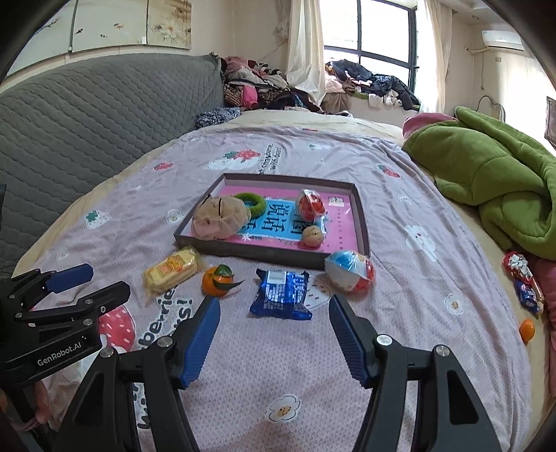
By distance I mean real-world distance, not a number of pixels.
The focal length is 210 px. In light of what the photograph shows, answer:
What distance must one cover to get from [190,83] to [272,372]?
5.069 feet

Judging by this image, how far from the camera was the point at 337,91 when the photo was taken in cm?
200.7

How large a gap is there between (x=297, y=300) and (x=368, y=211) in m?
0.272

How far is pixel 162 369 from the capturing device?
0.058 m

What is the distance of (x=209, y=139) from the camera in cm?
76.7

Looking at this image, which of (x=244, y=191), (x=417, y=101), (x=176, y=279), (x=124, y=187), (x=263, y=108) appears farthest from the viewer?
(x=417, y=101)

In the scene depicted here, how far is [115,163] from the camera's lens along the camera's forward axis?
64.0 centimetres

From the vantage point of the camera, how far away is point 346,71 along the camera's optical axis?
6.723ft

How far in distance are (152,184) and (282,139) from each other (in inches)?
19.07

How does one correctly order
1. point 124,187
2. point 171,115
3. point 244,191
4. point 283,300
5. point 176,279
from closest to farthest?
point 283,300 < point 176,279 < point 244,191 < point 124,187 < point 171,115

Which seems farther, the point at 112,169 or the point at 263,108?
the point at 263,108

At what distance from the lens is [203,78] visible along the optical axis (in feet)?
3.751

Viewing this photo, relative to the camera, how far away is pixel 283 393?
0.163 m

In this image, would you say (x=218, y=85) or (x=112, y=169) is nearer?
(x=112, y=169)

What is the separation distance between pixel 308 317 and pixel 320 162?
471mm

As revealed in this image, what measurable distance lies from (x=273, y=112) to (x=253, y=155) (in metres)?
1.026

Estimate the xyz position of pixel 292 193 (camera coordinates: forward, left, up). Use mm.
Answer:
(446, -35, 105)

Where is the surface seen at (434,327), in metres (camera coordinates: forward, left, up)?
(0.199, -0.201, -0.106)

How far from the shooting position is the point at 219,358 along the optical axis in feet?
0.625

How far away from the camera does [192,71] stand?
40.11 inches

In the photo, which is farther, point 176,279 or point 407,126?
point 407,126

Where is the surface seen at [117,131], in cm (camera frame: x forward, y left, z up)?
(61.2, 66.0, 46.5)

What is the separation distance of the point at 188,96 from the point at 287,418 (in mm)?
1509
